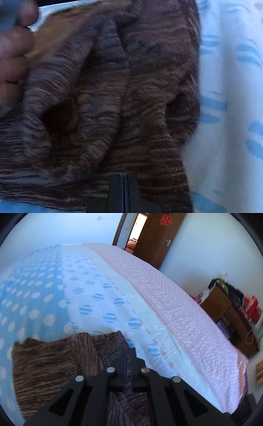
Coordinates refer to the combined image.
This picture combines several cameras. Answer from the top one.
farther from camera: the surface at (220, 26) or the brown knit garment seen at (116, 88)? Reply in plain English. The surface at (220, 26) sits farther back.
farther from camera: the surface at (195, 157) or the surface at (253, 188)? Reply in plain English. The surface at (195, 157) sits farther back.
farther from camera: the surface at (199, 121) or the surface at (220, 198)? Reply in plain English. The surface at (199, 121) sits farther back.
